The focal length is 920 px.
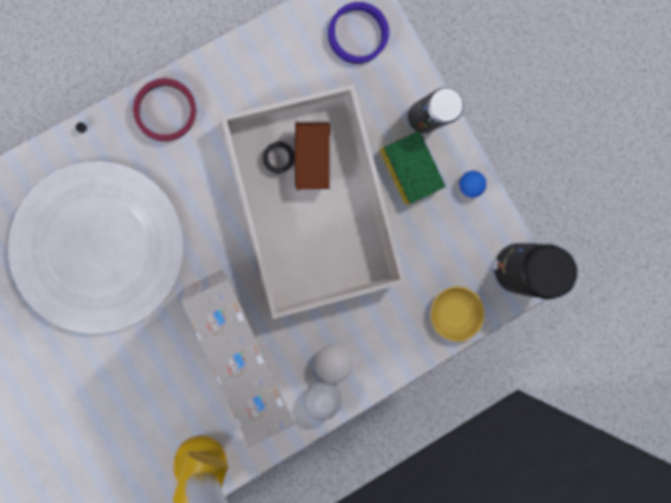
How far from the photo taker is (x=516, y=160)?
85.31 inches

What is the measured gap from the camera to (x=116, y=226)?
1.357 metres

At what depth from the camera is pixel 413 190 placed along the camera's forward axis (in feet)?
4.552

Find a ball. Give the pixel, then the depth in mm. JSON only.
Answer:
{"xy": [322, 400], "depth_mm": 1355}

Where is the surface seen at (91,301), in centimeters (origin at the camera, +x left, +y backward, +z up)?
(36.0, -135.2, -7.4)

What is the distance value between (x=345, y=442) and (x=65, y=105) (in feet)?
3.238

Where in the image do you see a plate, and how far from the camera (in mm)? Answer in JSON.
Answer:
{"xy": [94, 246], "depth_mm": 1353}

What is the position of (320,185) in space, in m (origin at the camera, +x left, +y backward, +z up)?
(0.022, -1.354, 0.098)

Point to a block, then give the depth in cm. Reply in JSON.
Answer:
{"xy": [312, 154], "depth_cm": 133.8}

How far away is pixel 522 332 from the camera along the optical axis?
217.6 centimetres

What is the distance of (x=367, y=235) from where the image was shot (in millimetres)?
1415

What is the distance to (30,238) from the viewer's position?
4.372 feet

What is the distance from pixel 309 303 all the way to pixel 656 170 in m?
1.215

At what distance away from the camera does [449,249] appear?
143.7 centimetres

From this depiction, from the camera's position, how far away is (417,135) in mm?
1387
